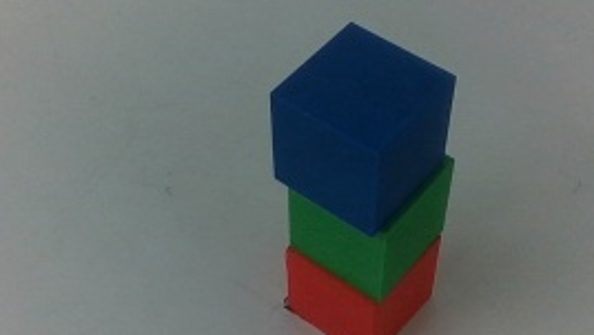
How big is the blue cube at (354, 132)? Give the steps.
Real size ≈ 6.7 cm
Edge pixels: (312, 201), (404, 52)
Size in the image = √((404 - 312)² + (201 - 52)²) = 175 px
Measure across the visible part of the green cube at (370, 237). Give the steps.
Real size ≈ 6.1 cm
Edge pixels: (304, 252), (445, 221)
Size in the image = √((445 - 304)² + (252 - 221)²) = 144 px
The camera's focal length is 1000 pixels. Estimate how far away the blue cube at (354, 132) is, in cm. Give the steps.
Depth = focal length · real size / size in the image = 1000 · 6.7 / 175 = 38.3 cm
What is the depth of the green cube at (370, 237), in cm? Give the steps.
Depth = focal length · real size / size in the image = 1000 · 6.1 / 144 = 42.4 cm
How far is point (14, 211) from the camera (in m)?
0.523
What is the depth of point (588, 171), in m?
0.531
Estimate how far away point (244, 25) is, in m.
0.601
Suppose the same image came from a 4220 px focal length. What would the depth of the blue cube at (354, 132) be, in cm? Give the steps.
Depth = focal length · real size / size in the image = 4220 · 6.7 / 175 = 161.6 cm
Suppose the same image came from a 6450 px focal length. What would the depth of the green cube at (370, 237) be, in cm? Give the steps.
Depth = focal length · real size / size in the image = 6450 · 6.1 / 144 = 273.2 cm
